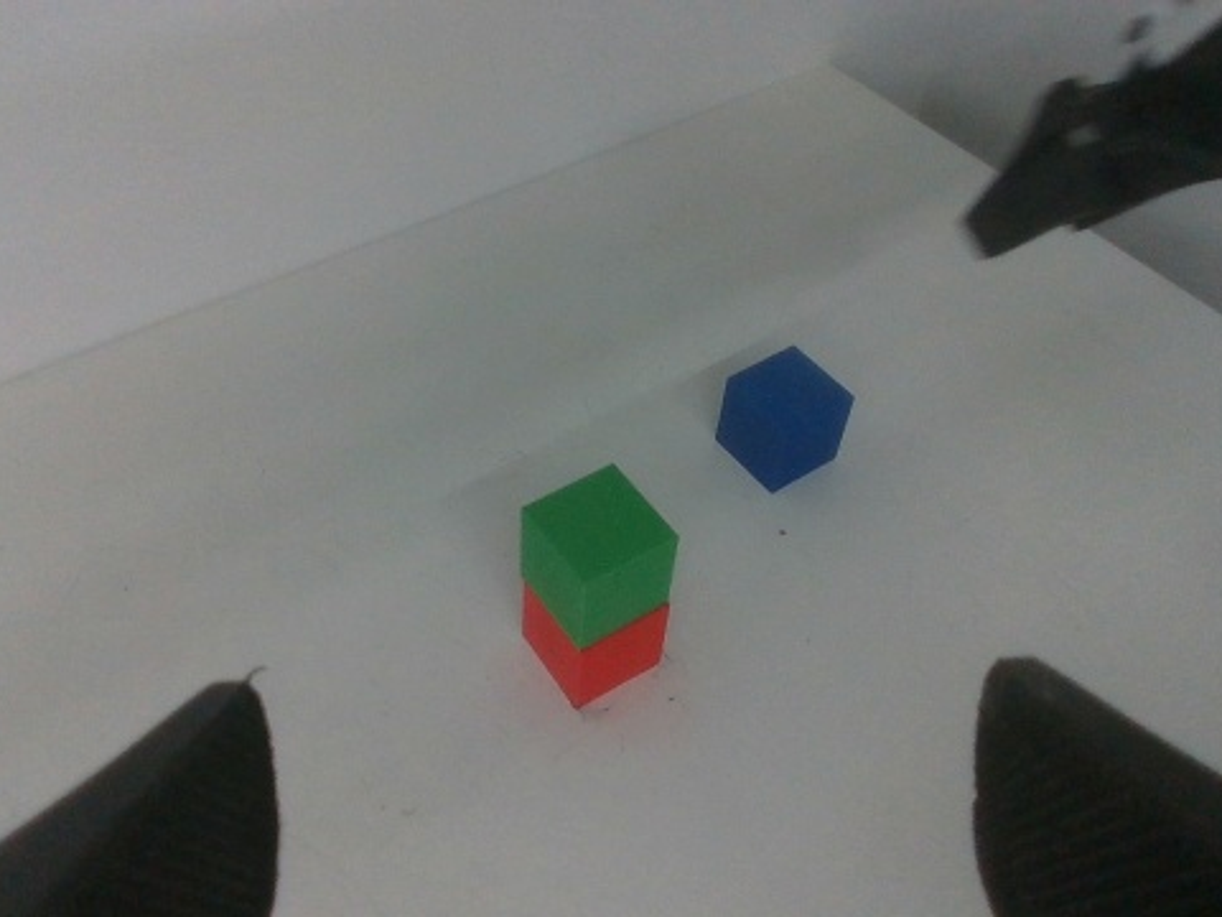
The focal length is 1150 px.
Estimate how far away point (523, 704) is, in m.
0.55
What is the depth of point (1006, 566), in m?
0.60
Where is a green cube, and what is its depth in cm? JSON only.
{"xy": [596, 536], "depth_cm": 48.8}
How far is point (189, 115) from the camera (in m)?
0.65
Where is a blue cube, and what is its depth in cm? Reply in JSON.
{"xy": [782, 419], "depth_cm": 60.5}
